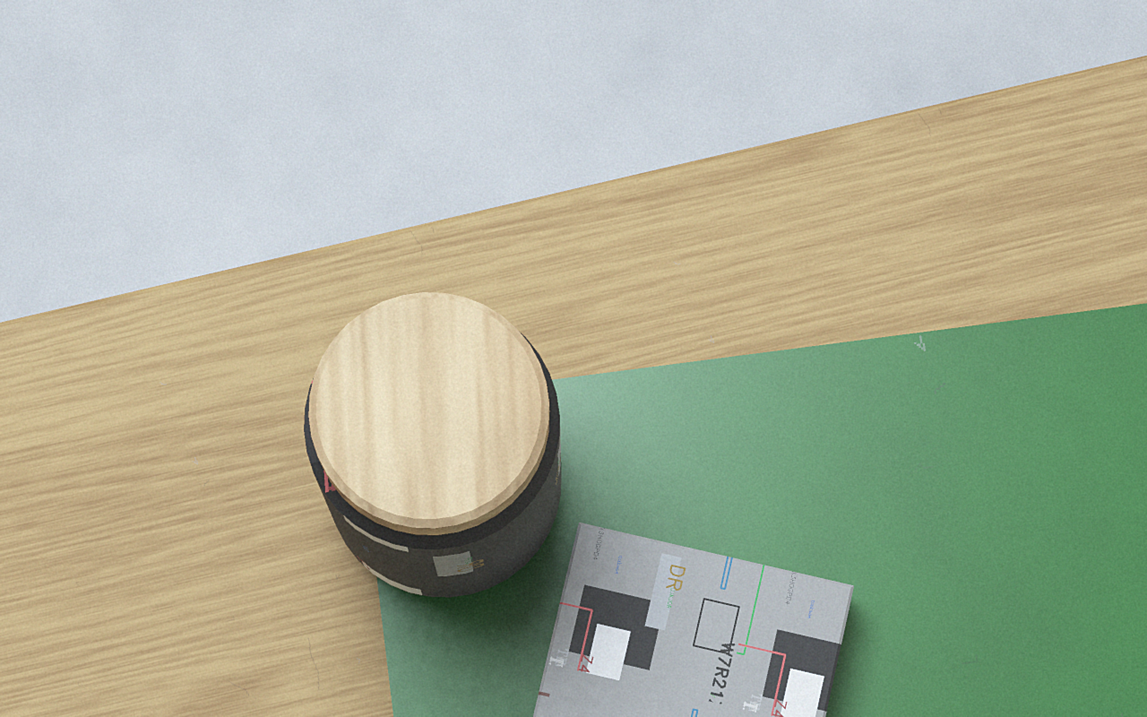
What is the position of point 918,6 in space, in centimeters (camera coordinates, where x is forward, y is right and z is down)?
(166.7, 16.6, -16.9)

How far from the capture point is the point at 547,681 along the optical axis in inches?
37.50

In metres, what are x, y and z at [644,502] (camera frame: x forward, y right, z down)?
(0.984, 0.020, 0.041)

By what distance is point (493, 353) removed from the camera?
87.7 cm

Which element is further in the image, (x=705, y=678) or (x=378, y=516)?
(x=705, y=678)

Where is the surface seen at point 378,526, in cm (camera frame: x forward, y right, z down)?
(88.6, -5.0, 4.3)

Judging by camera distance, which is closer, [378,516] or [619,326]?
[378,516]

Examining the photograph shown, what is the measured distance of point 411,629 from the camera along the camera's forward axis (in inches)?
38.46

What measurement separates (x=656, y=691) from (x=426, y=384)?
129mm

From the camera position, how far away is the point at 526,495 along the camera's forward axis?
0.89 meters

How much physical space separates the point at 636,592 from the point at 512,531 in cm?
6.6

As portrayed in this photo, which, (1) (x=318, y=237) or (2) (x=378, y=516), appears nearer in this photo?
(2) (x=378, y=516)

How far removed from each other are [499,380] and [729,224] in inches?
5.89

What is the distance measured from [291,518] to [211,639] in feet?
0.14

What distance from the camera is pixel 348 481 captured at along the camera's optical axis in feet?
2.85

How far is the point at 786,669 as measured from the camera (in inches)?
37.52

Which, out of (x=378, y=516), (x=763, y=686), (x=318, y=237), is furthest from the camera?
(x=318, y=237)

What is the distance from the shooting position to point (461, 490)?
2.853 ft

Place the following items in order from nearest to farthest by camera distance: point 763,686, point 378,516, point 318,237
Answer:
point 378,516 → point 763,686 → point 318,237

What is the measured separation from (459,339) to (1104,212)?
0.23 meters

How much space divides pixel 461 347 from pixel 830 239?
165mm

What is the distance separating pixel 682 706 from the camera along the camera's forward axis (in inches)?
37.44

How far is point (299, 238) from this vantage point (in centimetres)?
164.3
